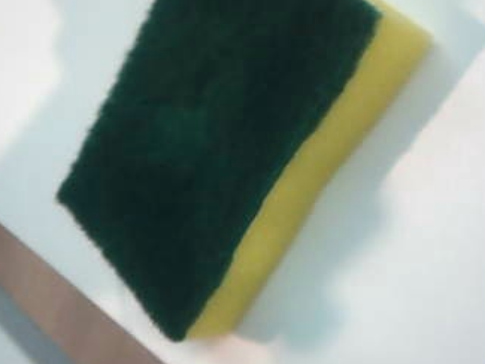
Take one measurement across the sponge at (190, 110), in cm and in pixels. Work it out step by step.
True size ≈ 6.8 cm
Endpoints: (124, 64), (315, 196)
Apparent size = √((315 - 124)² + (196 - 64)²) = 232 px
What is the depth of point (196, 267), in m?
0.184
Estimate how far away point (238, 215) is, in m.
0.173
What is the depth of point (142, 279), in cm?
19.8
